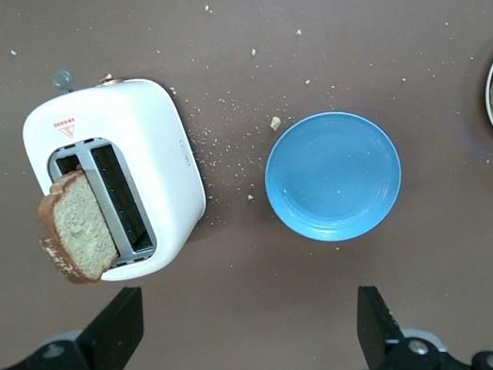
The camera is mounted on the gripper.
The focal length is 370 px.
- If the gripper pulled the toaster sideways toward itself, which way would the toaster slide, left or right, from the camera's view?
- right
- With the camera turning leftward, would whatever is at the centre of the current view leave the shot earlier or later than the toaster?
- earlier
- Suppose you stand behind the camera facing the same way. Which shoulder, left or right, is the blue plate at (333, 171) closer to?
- right
